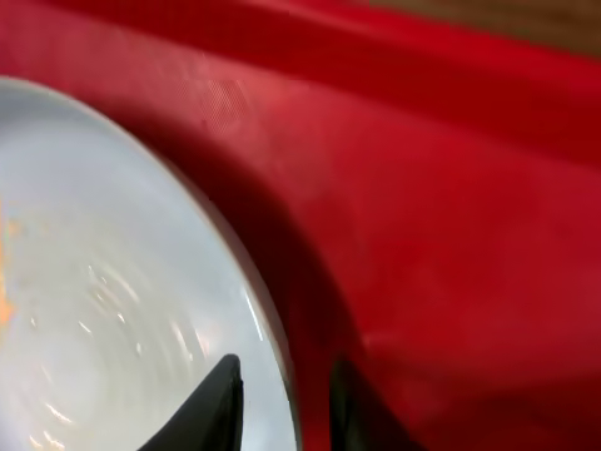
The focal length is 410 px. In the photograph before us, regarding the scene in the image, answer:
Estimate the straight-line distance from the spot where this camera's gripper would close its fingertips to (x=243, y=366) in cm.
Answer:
2.0

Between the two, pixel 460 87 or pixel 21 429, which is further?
pixel 21 429

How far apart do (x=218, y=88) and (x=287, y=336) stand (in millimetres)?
68

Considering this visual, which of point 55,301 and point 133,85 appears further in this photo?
point 55,301

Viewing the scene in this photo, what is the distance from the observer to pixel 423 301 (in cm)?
9.7

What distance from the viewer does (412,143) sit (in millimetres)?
92

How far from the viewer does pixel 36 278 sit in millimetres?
136

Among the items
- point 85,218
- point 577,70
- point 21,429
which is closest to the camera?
point 577,70

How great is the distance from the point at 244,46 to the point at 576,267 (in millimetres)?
89

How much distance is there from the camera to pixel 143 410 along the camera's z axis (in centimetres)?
12.9

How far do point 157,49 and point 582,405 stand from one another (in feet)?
0.438

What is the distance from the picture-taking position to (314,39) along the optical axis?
0.306 feet

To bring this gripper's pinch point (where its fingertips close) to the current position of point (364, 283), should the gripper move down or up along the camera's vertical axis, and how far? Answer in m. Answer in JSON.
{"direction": "up", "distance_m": 0.020}

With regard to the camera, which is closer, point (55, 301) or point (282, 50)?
point (282, 50)

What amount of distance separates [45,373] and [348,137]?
13.6cm

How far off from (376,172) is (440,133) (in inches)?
0.63

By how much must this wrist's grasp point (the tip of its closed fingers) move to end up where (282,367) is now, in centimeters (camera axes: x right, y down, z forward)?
(-0.1, 0.3, 1.1)

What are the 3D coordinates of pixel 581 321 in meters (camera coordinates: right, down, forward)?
(0.060, 0.020, 0.088)

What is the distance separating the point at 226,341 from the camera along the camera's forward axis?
0.367 ft

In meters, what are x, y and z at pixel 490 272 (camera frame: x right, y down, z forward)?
(0.042, 0.010, 0.092)

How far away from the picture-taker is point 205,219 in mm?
105

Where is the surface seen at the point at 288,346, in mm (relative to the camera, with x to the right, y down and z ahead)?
(-3, 33, 110)

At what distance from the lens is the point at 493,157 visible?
8.7cm

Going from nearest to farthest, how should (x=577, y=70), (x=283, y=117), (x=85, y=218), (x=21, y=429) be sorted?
(x=577, y=70) < (x=283, y=117) < (x=85, y=218) < (x=21, y=429)

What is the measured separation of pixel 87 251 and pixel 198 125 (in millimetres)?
55

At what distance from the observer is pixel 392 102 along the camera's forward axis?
0.091 m

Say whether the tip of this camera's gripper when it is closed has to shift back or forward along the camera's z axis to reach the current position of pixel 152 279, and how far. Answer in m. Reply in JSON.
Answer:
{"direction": "forward", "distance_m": 0.022}
